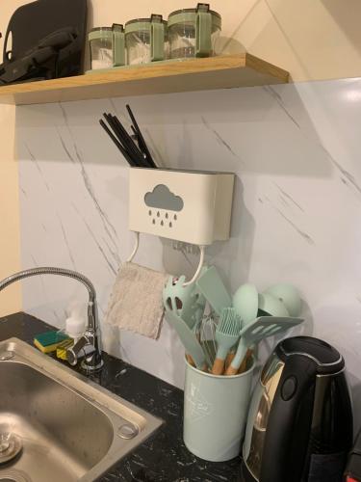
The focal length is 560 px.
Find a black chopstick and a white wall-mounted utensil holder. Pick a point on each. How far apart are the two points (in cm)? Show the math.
Black chopstick: at (141, 137), depth ~ 112.7 cm
White wall-mounted utensil holder: at (181, 204), depth ~ 106.6 cm
Difference in the image plane ~ 16.1 cm
Depth difference = 112.7 - 106.6 = 6.1 cm
Distance = sqrt(difference in the image plane**2 + depth difference**2) = sqrt(16.1**2 + 6.1**2) = 17.2 cm
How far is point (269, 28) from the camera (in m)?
1.02
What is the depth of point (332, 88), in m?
0.97
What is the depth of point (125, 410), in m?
1.18
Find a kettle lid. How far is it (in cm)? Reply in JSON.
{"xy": [313, 352], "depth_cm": 91.8}
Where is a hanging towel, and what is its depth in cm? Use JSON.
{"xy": [137, 301], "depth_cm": 116.3}
